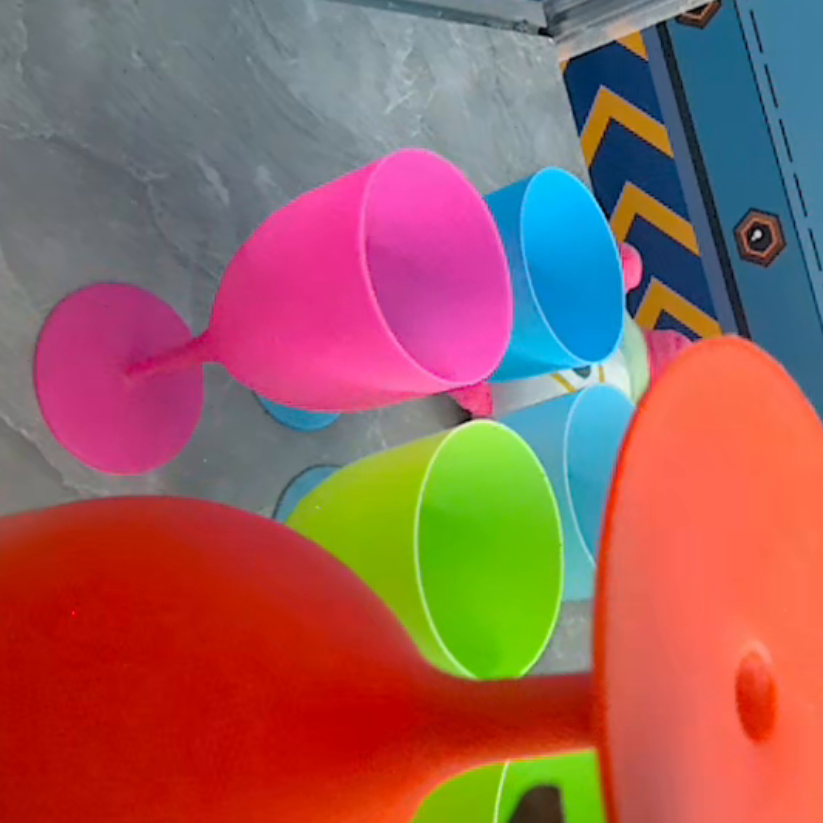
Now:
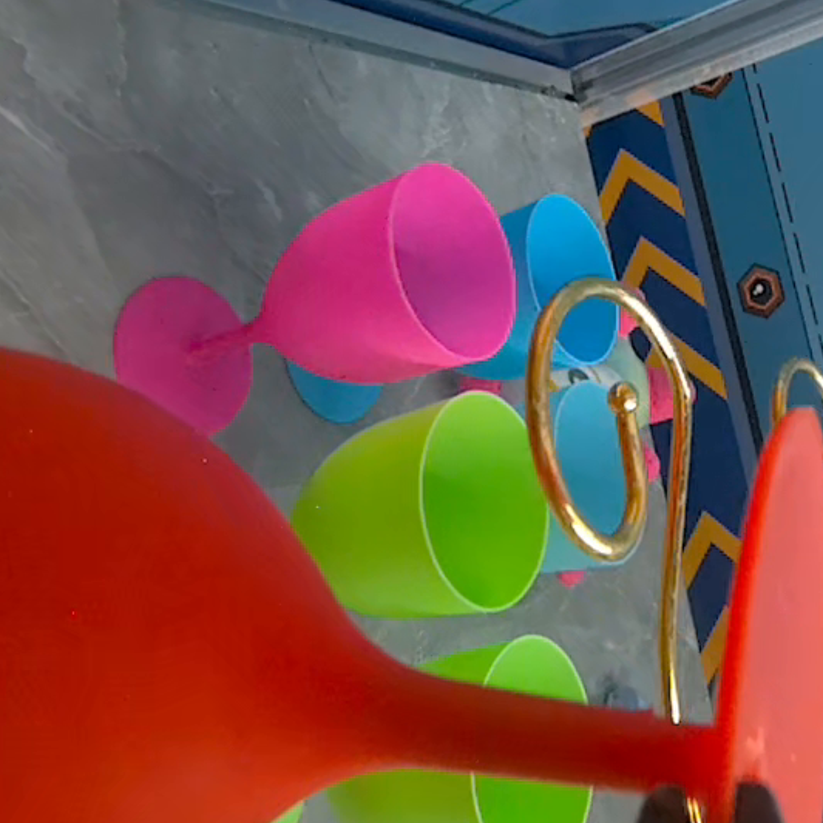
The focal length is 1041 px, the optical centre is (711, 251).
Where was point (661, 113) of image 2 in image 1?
[644, 44]
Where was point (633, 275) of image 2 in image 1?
[620, 226]
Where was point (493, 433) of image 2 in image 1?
[500, 463]
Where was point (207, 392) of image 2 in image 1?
[152, 416]
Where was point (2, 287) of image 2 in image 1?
out of view
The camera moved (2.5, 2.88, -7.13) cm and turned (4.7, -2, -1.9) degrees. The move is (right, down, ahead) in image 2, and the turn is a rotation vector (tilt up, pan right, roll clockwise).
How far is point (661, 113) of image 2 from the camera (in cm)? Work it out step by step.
In image 1: (644, 44)
Lens distortion: small, but non-square pixels can throw off triangulation
Depth by eye ≈ 99.0 cm
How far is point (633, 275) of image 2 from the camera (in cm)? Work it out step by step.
In image 1: (620, 226)
Lens distortion: small
Corrected for the turn = (620, 226) rotated by (-4.7, 2, 1.9) degrees = (656, 309)
Disparity in y = 309 - 275 = 34 px
Pixels from centre = 309 - 251 = 58 px
Depth = (focal length · move down - pixels from centre · move ahead) / disparity = (1041 · 2.88 - 58 · (-7.13)) / 34 = (2998.08 - (-413.54)) / 34 = 3411.62 / 34 = 100.3 cm
